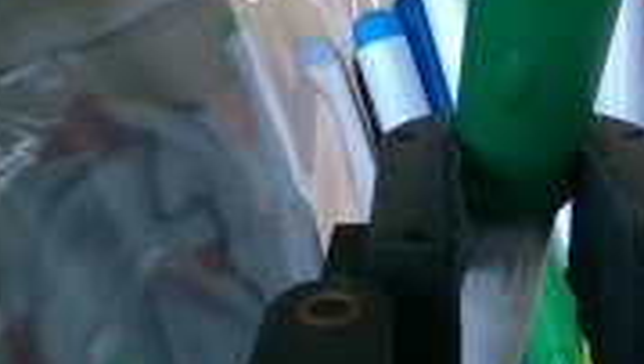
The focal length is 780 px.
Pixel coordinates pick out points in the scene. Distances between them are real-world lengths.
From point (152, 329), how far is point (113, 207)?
46 mm

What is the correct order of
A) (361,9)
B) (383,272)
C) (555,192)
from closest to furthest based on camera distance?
(383,272), (555,192), (361,9)

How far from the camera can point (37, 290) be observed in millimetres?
287

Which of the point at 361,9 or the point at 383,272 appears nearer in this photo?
the point at 383,272

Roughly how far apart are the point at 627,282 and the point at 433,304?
2.0 cm

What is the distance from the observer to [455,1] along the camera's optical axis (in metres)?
0.22

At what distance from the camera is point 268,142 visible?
26.9cm

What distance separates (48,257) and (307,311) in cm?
23.5

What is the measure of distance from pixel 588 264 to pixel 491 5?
3.3cm

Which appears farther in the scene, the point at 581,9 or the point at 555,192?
the point at 555,192

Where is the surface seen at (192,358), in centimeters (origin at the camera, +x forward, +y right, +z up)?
(28.8, -4.3, -6.1)

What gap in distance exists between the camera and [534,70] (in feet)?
0.28

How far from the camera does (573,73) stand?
0.09m

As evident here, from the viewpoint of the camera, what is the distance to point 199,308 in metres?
0.29

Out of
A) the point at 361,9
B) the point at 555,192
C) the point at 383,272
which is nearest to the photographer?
the point at 383,272

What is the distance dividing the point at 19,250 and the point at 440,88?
0.525ft

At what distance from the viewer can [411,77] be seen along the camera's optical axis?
22.2cm

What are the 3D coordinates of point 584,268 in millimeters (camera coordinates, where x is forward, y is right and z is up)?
(92, 32, -11)

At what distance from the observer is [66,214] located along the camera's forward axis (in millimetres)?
296

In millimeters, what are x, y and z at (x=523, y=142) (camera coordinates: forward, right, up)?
(93, 25, 5)

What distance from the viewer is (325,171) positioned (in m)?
0.26
